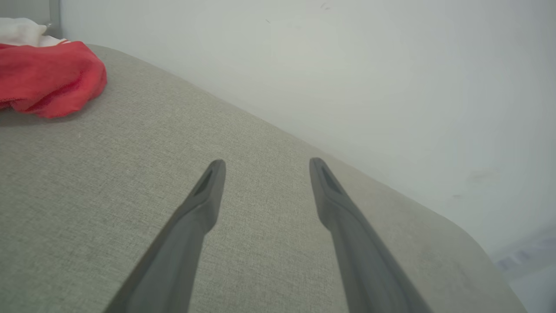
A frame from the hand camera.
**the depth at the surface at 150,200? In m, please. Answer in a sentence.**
The surface at 150,200 lies at roughly 0.207 m from the camera.

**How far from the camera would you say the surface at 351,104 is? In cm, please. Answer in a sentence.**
The surface at 351,104 lies at roughly 60.9 cm from the camera.

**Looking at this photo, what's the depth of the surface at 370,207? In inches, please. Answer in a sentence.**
The surface at 370,207 lies at roughly 15.2 in from the camera.

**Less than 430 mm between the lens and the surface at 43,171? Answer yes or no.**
Yes

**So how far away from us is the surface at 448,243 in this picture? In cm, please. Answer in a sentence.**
The depth of the surface at 448,243 is 44.6 cm.

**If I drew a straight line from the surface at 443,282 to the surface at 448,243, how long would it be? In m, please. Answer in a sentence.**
The surface at 448,243 lies at a distance from the surface at 443,282 of about 0.154 m.

